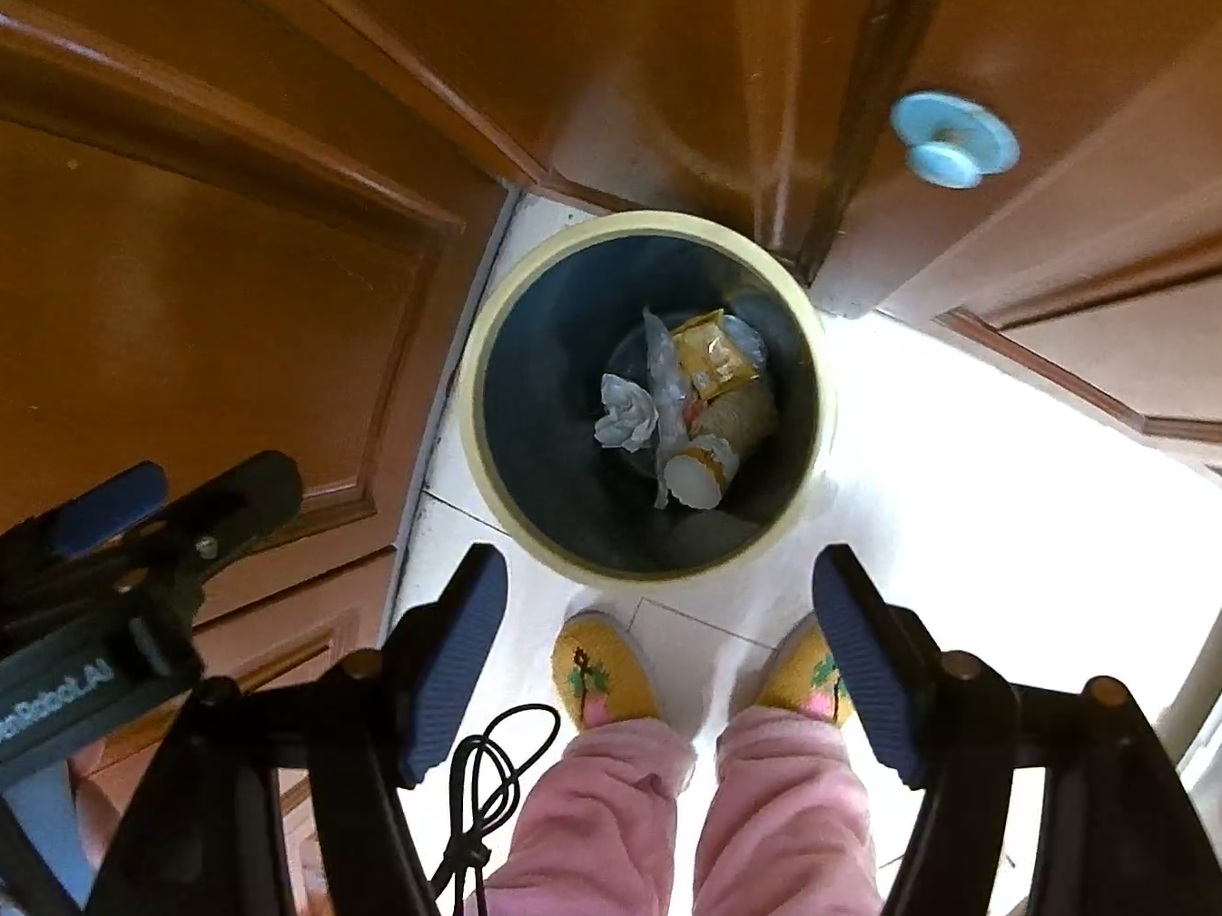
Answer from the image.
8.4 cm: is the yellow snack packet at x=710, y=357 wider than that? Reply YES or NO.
NO.
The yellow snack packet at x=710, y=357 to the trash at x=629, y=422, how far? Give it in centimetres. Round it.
Estimated: 10 cm.
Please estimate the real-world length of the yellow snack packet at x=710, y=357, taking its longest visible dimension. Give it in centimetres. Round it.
Roughly 8 cm.
